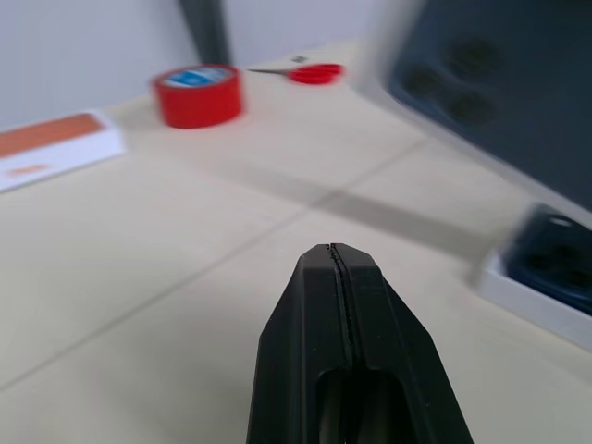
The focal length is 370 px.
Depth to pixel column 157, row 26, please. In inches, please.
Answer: Somewhere near 30.4 inches.
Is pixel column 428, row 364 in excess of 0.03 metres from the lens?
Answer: Yep
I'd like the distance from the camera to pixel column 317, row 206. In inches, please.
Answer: I'd say 11.3 inches.
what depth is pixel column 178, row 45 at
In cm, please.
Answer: Approximately 80.4 centimetres.
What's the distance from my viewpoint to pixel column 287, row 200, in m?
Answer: Roughly 0.297 metres.
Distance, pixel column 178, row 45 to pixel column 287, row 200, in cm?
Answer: 68.1 centimetres or so.
